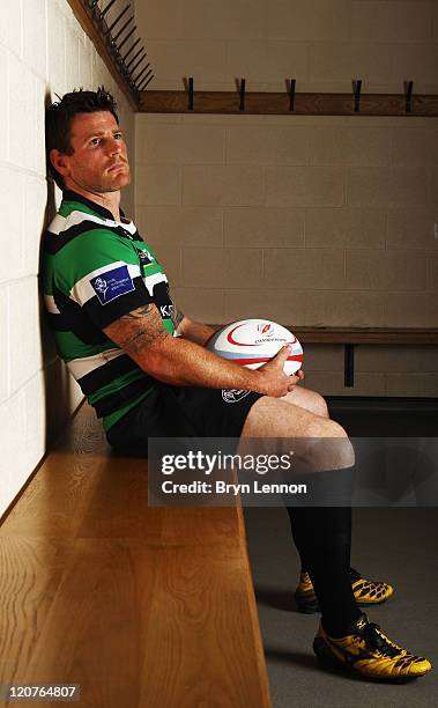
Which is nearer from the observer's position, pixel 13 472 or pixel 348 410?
pixel 13 472

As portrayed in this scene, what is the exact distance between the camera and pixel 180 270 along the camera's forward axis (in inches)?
247

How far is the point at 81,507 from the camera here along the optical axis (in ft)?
6.97

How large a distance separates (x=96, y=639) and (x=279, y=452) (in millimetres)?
1063

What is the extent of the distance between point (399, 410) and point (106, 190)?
3907 mm

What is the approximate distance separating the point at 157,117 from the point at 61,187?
146 inches

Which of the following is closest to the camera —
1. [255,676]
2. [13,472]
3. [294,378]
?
[255,676]

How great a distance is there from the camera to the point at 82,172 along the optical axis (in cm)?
263

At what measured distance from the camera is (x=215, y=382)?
2.43 m

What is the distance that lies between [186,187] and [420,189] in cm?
157

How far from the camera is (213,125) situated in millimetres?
6195

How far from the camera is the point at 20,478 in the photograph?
87.6 inches

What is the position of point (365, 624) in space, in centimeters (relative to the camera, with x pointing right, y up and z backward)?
(37, -68, -236)

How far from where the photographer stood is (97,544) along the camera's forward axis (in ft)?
6.15

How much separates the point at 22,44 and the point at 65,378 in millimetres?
1144

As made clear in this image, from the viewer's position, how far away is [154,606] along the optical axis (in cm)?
155

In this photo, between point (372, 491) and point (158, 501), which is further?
point (372, 491)

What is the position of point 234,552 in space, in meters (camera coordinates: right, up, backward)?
(0.03, -0.40, -1.86)

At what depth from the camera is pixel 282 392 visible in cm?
260

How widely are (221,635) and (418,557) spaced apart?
220 cm

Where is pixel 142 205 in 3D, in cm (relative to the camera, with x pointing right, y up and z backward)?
(-51, 99, -622)

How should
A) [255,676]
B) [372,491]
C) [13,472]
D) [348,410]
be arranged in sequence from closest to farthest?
[255,676]
[13,472]
[372,491]
[348,410]

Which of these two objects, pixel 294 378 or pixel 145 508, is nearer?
pixel 145 508
